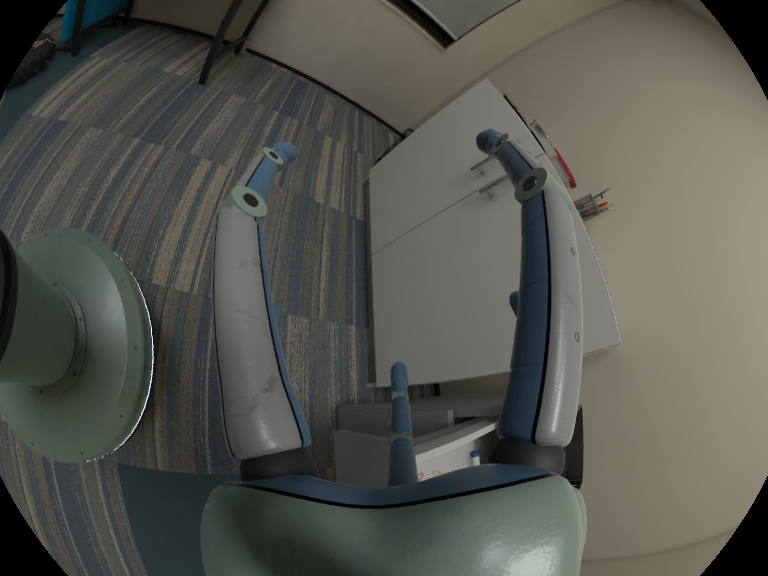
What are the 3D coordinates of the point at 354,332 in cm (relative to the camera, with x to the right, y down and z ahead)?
(-10.9, 16.4, 93.6)

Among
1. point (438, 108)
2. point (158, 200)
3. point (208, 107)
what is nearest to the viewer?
point (158, 200)

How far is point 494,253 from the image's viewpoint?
602mm

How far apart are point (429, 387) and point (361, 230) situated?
0.780m

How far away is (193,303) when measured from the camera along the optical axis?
0.583 meters

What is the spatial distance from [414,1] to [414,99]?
75.2 centimetres

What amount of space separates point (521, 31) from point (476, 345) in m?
1.915

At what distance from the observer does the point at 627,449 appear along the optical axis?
445mm

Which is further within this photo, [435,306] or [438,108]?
[438,108]

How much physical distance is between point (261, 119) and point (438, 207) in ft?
3.044

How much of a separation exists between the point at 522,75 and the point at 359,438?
1.860m

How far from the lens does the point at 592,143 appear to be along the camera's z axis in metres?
0.723

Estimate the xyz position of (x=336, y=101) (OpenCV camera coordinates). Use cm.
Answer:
(-31.8, -124.8, 139.2)

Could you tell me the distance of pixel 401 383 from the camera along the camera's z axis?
19.8cm

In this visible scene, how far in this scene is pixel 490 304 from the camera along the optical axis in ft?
1.914

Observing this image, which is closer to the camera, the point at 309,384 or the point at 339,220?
the point at 309,384

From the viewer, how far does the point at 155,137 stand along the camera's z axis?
22.12 inches

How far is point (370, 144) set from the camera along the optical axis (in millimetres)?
1459

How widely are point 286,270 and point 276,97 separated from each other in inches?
40.09

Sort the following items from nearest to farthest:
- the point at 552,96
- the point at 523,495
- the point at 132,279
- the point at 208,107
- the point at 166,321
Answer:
the point at 523,495 < the point at 132,279 < the point at 166,321 < the point at 208,107 < the point at 552,96

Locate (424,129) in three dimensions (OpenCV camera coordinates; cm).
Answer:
(17.0, -66.5, 93.2)

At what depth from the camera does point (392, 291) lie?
866mm

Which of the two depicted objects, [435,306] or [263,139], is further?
[263,139]
